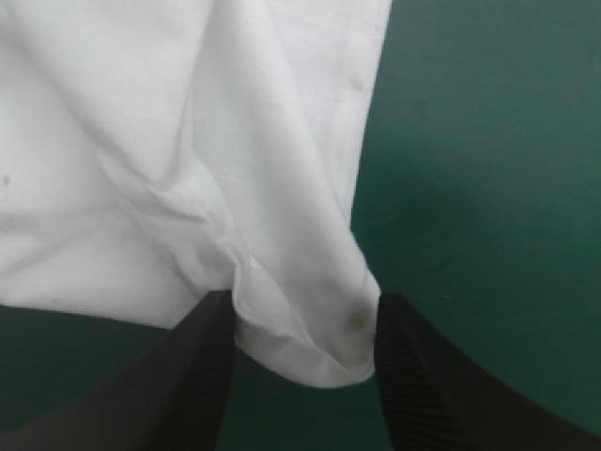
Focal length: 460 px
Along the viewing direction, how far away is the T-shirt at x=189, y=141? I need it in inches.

4.9

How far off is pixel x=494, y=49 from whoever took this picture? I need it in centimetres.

12.3

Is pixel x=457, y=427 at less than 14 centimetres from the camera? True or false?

True.

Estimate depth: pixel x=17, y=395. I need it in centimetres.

16.1

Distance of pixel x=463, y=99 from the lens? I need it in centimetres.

12.7

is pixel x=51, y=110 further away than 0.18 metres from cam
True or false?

False.

